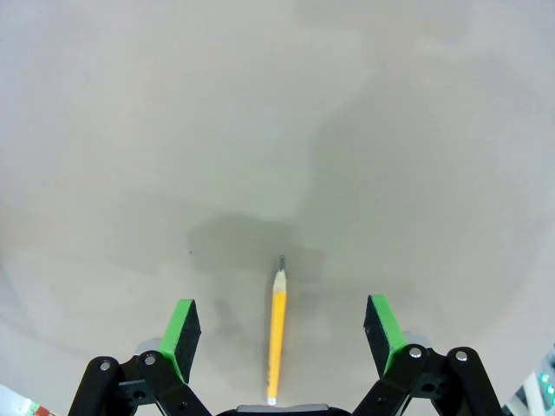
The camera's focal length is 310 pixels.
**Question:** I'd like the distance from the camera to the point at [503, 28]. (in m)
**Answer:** Approximately 0.101 m

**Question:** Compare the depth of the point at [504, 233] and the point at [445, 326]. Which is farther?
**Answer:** The point at [445, 326]

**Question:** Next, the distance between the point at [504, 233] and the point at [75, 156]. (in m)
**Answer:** Approximately 0.248 m

